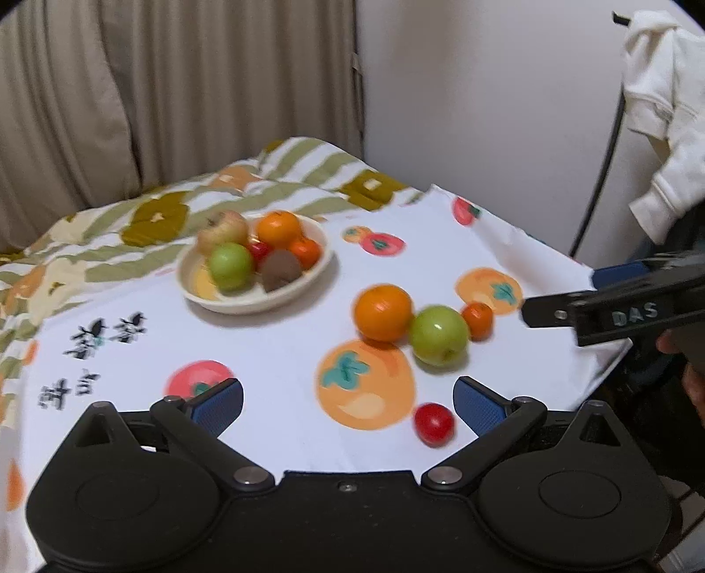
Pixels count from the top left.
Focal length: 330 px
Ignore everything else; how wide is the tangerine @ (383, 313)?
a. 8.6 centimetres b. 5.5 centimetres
b
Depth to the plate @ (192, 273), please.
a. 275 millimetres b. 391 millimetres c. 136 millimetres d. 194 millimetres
b
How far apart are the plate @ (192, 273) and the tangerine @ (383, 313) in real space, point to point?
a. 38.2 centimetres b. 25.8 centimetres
b
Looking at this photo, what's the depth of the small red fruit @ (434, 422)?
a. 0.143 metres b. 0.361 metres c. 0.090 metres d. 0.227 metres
d
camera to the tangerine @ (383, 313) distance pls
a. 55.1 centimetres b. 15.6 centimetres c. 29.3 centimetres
c
